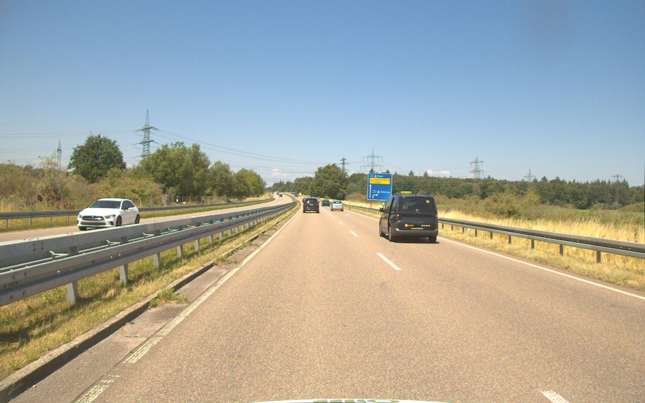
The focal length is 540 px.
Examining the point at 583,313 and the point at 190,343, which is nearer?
the point at 190,343

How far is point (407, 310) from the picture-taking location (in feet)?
24.8

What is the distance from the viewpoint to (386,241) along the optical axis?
1989 cm

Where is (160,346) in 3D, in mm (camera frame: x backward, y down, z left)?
(-5693, 1487, 1753)

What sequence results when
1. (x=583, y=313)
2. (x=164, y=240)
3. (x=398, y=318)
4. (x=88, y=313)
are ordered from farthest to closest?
(x=164, y=240) > (x=583, y=313) > (x=398, y=318) > (x=88, y=313)

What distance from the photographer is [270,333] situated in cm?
620

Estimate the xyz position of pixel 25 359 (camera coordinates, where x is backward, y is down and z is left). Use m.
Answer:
(-4.72, 1.34, 2.63)

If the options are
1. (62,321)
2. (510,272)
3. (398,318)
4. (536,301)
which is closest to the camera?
(62,321)

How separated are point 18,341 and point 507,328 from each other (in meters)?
5.44

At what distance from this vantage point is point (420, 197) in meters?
22.1

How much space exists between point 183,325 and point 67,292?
244 centimetres

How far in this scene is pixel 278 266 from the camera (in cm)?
1217

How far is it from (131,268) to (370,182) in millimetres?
65114

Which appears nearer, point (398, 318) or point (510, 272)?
point (398, 318)

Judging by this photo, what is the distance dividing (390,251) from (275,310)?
29.8 ft

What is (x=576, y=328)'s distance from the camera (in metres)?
6.68

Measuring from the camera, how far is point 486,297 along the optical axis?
8764mm

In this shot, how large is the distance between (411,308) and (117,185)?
7499 cm

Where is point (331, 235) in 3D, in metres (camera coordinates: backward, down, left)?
(-22.40, 1.48, -0.15)

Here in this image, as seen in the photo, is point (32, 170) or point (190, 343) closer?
point (190, 343)

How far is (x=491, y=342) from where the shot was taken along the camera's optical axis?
6.00m

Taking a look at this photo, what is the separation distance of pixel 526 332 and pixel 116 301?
17.3 ft

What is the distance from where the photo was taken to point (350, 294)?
8.79 m
